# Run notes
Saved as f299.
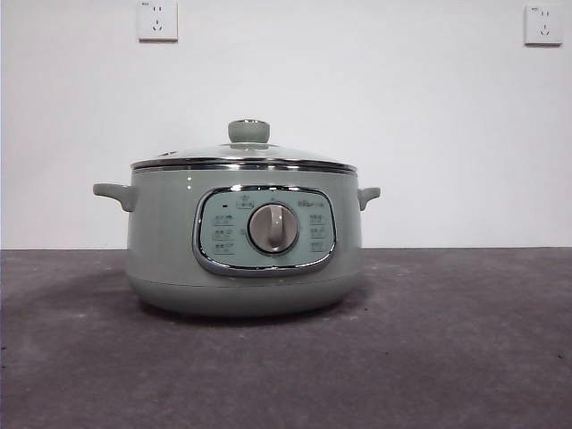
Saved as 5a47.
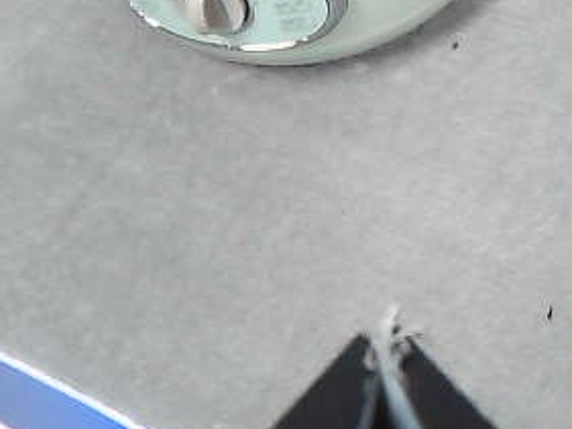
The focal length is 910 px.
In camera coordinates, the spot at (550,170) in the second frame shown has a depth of 17.9 inches.
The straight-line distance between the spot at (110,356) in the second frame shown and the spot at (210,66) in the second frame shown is 6.8 inches.
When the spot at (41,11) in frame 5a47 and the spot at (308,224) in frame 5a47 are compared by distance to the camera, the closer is the spot at (308,224) in frame 5a47.
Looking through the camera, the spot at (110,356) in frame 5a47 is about 18.4 inches away.
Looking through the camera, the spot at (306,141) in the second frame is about 19.5 inches away.
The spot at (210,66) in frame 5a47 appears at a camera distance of 21.0 inches.
